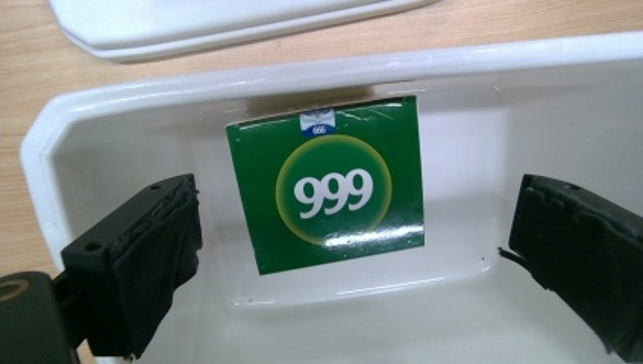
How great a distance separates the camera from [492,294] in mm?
246

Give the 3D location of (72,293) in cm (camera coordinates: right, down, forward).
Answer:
(-4.6, 2.1, 6.1)

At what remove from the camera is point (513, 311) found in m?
0.229

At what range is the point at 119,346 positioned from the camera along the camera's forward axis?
0.212ft

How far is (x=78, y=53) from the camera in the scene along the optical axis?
0.656 feet

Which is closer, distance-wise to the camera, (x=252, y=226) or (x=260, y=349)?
(x=252, y=226)

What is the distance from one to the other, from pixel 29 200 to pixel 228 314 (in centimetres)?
15.6

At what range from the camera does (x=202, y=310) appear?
0.216 metres

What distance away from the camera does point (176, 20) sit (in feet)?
0.584

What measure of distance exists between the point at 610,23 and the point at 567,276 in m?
0.244

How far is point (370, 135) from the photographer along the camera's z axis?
150 millimetres

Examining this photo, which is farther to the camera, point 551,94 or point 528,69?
point 551,94

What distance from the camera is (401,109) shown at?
14.8 centimetres

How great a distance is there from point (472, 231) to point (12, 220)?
0.331 metres

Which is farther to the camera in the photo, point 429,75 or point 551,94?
point 551,94

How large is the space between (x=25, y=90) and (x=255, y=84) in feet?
0.662

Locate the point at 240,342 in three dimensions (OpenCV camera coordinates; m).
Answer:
(-0.056, 0.111, 0.227)
